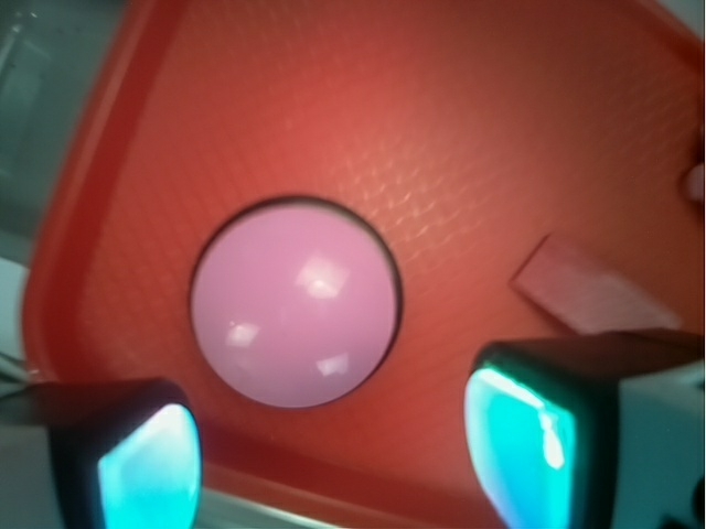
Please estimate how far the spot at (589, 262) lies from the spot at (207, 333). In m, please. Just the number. 0.161
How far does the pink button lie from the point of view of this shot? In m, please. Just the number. 0.124
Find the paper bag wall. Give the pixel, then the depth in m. can't see any paper bag wall
